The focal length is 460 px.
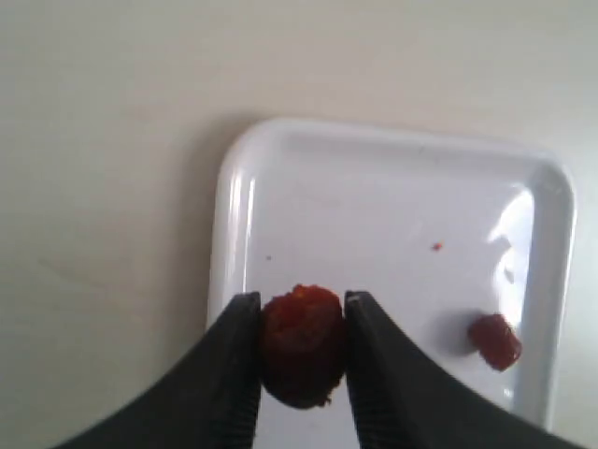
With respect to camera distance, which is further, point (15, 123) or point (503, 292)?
point (503, 292)

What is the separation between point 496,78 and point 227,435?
0.225 metres

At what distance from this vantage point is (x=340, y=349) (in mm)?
104

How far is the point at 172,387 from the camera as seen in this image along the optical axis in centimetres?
7.5

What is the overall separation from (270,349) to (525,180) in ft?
0.651

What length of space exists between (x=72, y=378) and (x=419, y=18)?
223mm

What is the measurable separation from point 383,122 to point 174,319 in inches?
5.22

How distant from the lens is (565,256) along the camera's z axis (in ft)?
0.838

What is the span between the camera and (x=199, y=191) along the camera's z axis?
0.200 metres

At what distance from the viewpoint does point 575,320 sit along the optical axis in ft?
0.887

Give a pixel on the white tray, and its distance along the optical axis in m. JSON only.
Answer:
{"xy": [374, 214], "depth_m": 0.224}

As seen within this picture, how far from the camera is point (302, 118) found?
209 mm

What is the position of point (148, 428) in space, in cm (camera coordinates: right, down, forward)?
(-2.0, 3.1, 6.3)

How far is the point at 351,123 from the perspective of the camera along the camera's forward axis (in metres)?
0.216

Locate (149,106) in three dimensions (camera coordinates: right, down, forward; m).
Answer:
(-0.061, -0.040, 0.191)

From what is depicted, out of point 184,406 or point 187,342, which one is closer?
point 184,406

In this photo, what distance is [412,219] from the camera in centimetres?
23.0

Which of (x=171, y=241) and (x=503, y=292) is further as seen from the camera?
(x=503, y=292)
